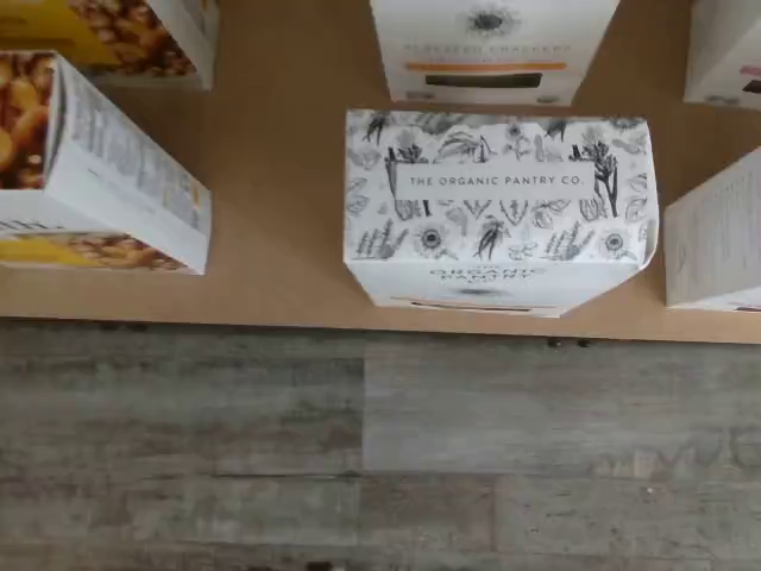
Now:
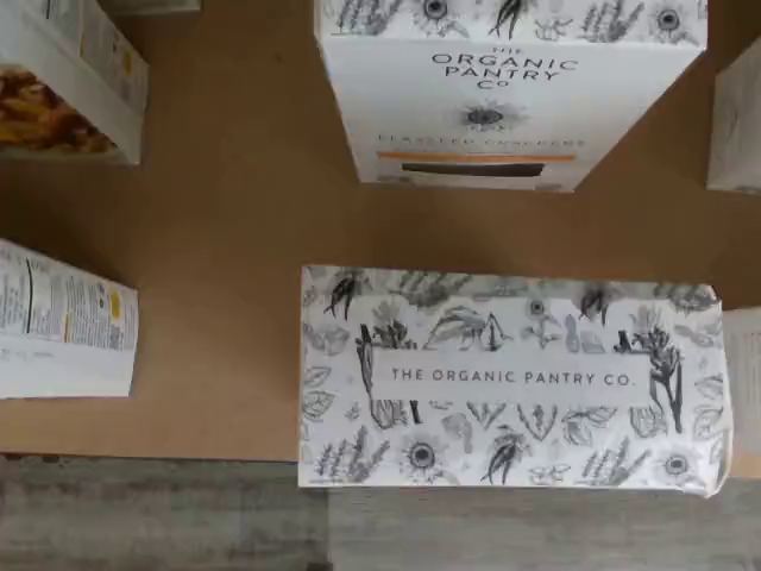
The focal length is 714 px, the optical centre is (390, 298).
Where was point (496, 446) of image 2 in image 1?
[484, 231]
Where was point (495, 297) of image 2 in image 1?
[484, 125]
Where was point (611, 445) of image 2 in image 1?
[566, 228]
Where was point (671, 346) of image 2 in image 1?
[610, 154]
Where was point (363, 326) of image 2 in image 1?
[390, 148]
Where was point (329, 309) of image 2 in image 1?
[366, 138]
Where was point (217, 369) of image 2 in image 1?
[274, 253]
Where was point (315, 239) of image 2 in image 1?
hidden
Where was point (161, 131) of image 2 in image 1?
[228, 62]
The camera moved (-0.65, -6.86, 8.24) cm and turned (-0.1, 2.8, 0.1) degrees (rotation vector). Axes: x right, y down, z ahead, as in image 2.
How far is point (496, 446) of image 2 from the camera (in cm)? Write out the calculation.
Same point in image 1: (484, 231)
Lens distortion: small
Corrected for the turn = (484, 231) rotated by (0.1, -2.8, -0.1) degrees = (449, 230)
Shift in y = 230 - 446 = -216 px
Pixels from centre = 230 - 298 = -68 px
Depth = (focal length * move down - pixels from centre * move ahead) / shift = (714 * (-6.86) - (-68) * 8.24) / (-216) = (-4898.04 - (-560.32)) / (-216) = -4337.72 / (-216) = 20.1 cm
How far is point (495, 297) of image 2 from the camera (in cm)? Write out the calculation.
Same point in image 1: (484, 125)
Lens distortion: small
Corrected for the turn = (484, 125) rotated by (0.1, -2.8, -0.1) degrees = (448, 124)
Shift in y = 124 - 297 = -173 px
Pixels from centre = 124 - 298 = -174 px
Depth = (focal length * move down - pixels from centre * move ahead) / shift = (714 * (-6.86) - (-174) * 8.24) / (-173) = (-4898.04 - (-1433.76)) / (-173) = -3464.28 / (-173) = 20.0 cm
